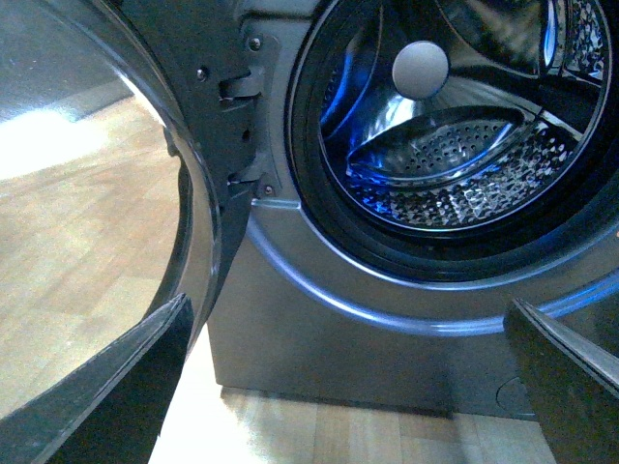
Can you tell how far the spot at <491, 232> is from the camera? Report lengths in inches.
21.0 in
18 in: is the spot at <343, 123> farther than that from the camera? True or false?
True
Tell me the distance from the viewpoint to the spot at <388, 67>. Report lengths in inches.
29.9 in
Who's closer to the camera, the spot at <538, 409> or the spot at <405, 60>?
The spot at <538, 409>
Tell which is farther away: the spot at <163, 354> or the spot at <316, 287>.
The spot at <316, 287>
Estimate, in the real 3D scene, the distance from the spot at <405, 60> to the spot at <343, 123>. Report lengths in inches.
6.9 in
